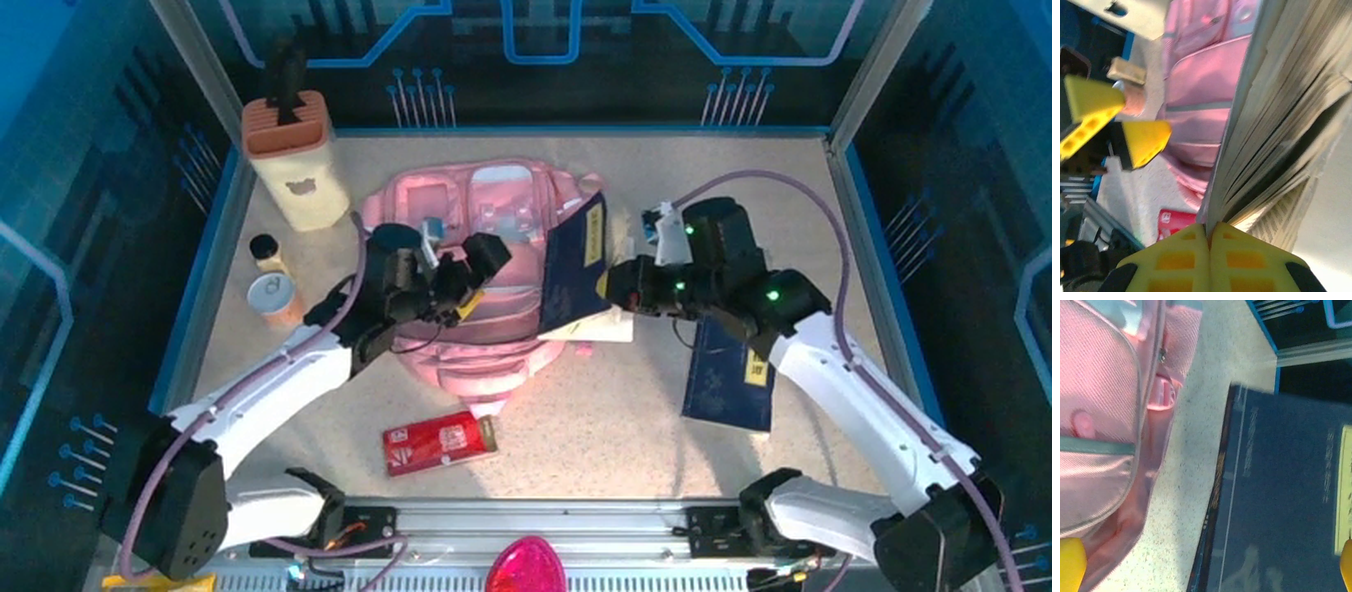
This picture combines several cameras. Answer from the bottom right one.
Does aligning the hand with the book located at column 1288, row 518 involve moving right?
Yes.
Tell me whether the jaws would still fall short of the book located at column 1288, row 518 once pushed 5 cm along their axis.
Yes.
